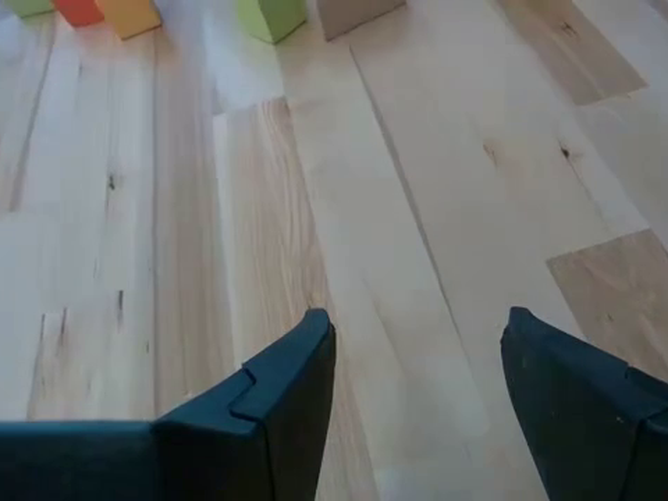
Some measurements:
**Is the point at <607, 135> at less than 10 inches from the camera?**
Yep

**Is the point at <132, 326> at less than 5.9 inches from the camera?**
Nope

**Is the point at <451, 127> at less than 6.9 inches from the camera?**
Nope

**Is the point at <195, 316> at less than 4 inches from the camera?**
Nope

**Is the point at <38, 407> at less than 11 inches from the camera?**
Yep

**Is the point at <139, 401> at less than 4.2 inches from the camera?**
Nope

